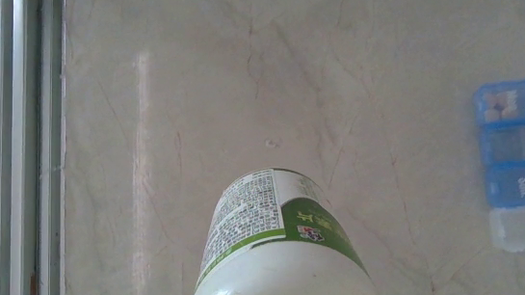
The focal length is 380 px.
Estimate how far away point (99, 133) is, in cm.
29.4
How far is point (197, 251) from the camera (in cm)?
28.5
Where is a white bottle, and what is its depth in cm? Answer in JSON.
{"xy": [280, 258], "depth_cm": 8.2}
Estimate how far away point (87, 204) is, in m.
0.292
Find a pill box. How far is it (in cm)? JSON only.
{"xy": [511, 184], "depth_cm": 25.3}
